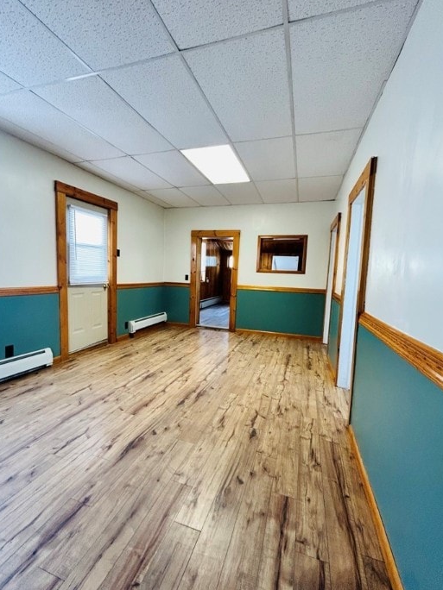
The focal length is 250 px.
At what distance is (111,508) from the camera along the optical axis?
4.14 feet

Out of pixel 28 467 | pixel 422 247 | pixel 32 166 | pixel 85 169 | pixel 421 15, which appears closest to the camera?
pixel 422 247

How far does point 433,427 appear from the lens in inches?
33.6

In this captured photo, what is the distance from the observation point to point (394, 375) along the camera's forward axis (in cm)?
123

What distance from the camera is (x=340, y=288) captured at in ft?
9.99

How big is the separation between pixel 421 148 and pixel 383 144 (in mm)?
728

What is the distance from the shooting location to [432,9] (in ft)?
3.78

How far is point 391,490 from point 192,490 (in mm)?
1004

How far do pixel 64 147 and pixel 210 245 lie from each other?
5875mm

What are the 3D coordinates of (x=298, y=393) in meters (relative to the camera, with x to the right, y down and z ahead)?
(0.81, 1.05, 2.66)

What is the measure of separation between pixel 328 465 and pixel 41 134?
3.94 metres

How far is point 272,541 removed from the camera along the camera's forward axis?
1155 millimetres

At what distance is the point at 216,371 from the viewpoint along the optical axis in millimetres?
3172

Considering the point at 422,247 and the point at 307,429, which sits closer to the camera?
the point at 422,247

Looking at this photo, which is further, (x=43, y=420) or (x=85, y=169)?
(x=85, y=169)

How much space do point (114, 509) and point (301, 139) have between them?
10.8 ft

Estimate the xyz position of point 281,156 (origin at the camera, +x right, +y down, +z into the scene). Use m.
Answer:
(0.69, -1.60, 2.98)

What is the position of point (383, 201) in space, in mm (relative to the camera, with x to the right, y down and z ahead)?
(1009, -580, 1619)

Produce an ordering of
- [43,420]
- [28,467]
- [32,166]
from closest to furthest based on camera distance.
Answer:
[28,467] → [43,420] → [32,166]

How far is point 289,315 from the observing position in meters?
5.02

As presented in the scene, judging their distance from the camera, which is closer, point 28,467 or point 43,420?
point 28,467

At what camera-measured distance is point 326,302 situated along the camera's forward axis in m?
4.60

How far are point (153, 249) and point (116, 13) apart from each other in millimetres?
4078
